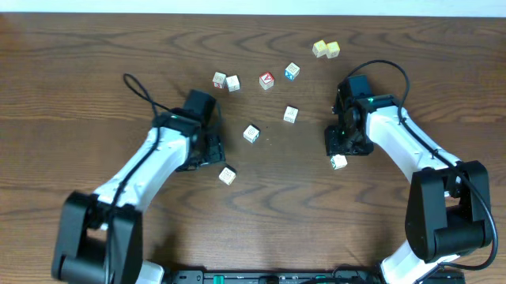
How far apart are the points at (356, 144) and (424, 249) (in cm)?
32.4
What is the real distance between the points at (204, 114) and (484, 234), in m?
0.49
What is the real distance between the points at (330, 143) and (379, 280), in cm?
29.8
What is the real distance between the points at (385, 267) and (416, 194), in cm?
26.3
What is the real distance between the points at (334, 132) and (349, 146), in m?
0.05
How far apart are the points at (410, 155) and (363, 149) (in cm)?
29.5
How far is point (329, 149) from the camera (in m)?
0.81
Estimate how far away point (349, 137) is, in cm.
76.2
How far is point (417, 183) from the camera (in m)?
0.47
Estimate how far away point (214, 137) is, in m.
0.79
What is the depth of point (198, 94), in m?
0.69
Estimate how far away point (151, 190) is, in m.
0.51
